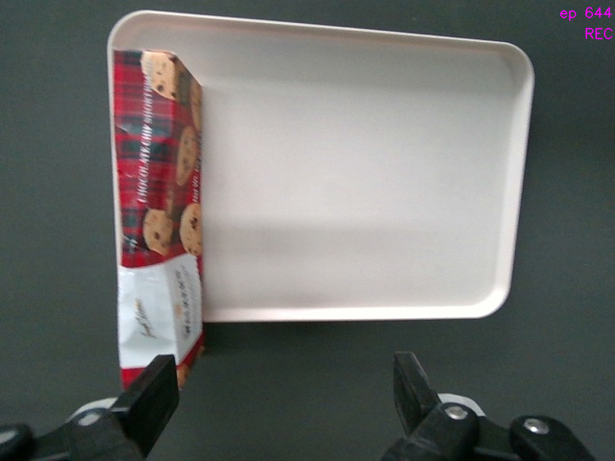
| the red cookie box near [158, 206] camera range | 24.1 cm |
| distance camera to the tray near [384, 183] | 35.3 cm |
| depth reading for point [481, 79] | 34.6 cm |
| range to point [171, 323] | 24.8 cm |
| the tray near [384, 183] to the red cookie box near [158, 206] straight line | 20.5 cm |
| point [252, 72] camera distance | 32.4 cm |
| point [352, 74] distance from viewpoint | 33.4 cm |
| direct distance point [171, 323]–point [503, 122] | 34.1 cm |
